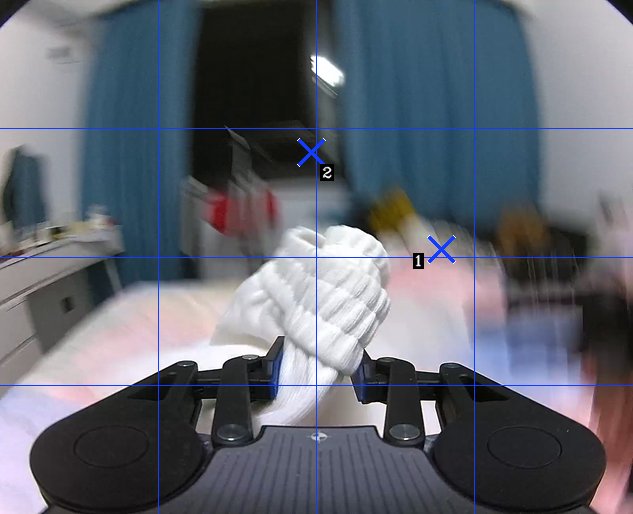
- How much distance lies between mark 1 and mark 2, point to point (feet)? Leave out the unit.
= 3.4
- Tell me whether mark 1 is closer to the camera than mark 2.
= yes
